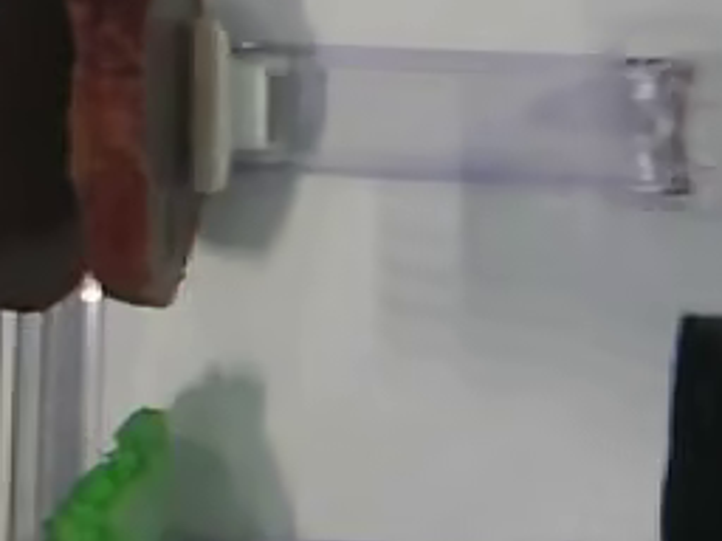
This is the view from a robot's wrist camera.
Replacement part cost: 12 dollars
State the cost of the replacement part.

12 dollars

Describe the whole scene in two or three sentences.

A blurry close-up shows a pale surface with a clear, purplish strip-like object running across the upper part. Dark brown and reddish-brown shapes fill the upper left, and a bright green, ruffled item sits at the lower left. A black shape comes in at the right edge.

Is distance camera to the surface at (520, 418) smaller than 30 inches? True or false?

true

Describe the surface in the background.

It is a smooth, pale grey or off-white surface with soft shadows on it.

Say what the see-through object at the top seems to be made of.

Clear plastic

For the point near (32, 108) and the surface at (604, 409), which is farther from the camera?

the surface at (604, 409)

